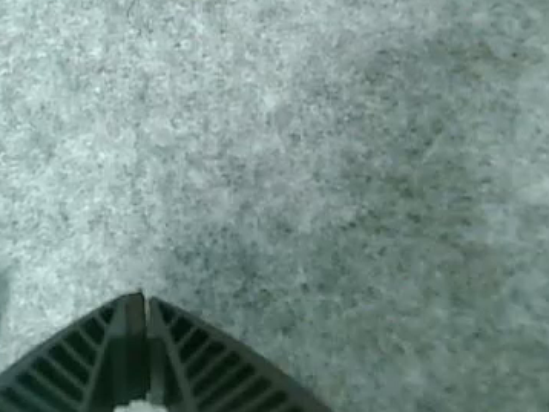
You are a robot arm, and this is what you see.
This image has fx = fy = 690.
Camera distance of point (443, 336)?
That's 14.3 centimeters.
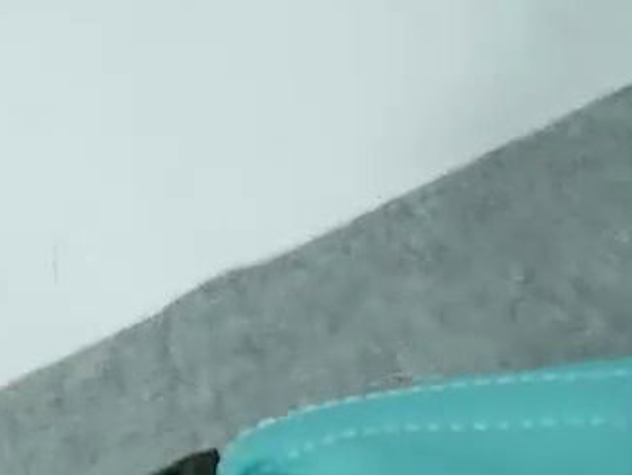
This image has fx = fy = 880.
Camera distance of point (492, 104)?
That's 37.0 centimeters.
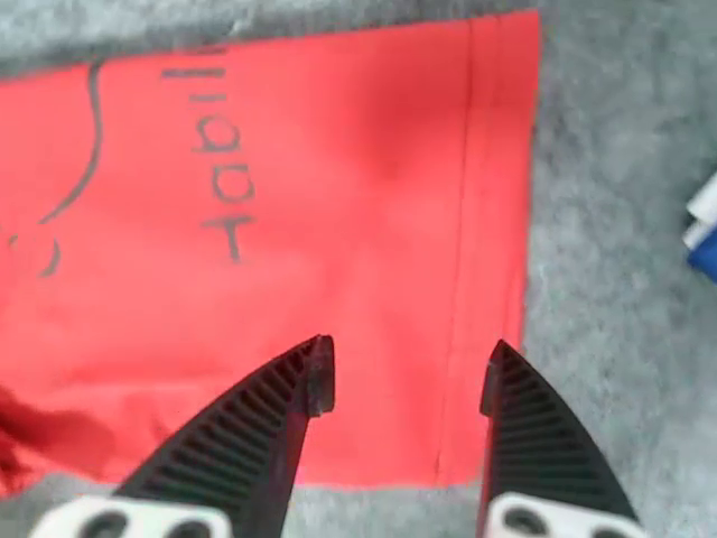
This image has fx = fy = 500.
Camera distance of point (300, 24)?
That's 14.1 centimeters.
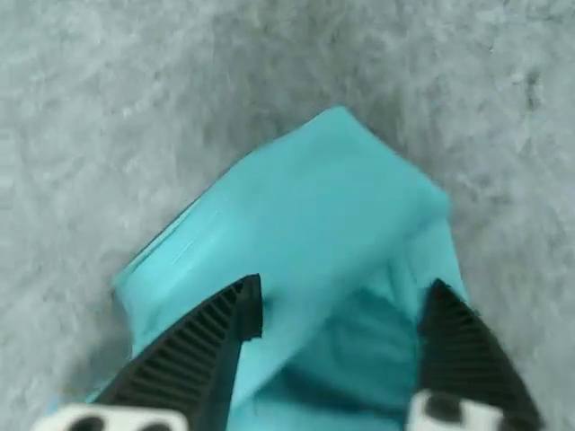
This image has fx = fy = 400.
Camera distance of point (22, 222)?
That's 17.3 centimeters.
